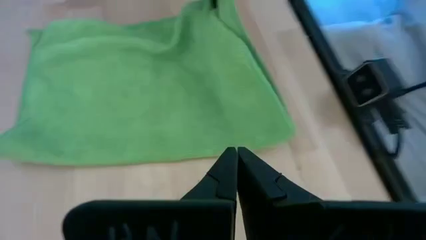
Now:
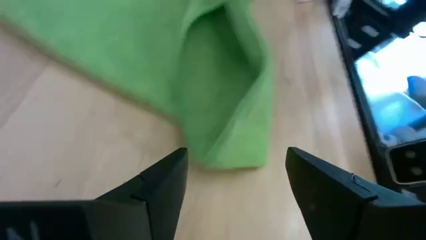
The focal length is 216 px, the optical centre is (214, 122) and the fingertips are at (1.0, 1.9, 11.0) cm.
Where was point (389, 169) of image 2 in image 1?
[351, 96]
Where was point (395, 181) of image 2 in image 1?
[356, 104]
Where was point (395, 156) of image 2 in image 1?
[351, 82]
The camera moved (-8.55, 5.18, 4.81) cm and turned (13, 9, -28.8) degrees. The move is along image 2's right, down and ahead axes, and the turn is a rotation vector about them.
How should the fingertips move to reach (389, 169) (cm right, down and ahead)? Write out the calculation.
Match in image 1: (351, 96)
Lens distortion: small
With the camera's turn undone = (351, 96) rotated by (-13, -9, 28.8) degrees = (296, 201)
Parallax in x = 296 - 389 = -93 px
Pixels from centre = 296 - 214 = 82 px
Depth = (focal length * move right - pixels from centre * move ahead) / parallax = (216 * (-8.55) - 82 * 4.81) / (-93) = (-1846.8 - 394.42) / (-93) = -2241.22 / (-93) = 24.1 cm
Right of the camera ~ 19.8 cm
Down from the camera ~ 5.4 cm
Offset = (right, down, depth) - fingertips = (19.8, 5.4, 24.1) - (1.0, 1.9, 11.0) = (18.8, 3.5, 13.1) cm
Would the fingertips close on that exact spot? no
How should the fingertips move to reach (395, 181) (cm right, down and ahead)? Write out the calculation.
Match in image 1: (356, 104)
Lens distortion: small
With the camera's turn undone = (356, 104) rotated by (-13, -9, 28.8) degrees = (297, 211)
Parallax in x = 297 - 395 = -98 px
Pixels from centre = 297 - 214 = 83 px
Depth = (focal length * move right - pixels from centre * move ahead) / parallax = (216 * (-8.55) - 83 * 4.81) / (-98) = (-1846.8 - 399.23) / (-98) = -2246.03 / (-98) = 22.9 cm
Right of the camera ~ 19.4 cm
Down from the camera ~ 6.4 cm
Offset = (right, down, depth) - fingertips = (19.4, 6.4, 22.9) - (1.0, 1.9, 11.0) = (18.4, 4.5, 11.9) cm
Would the fingertips close on that exact spot? no
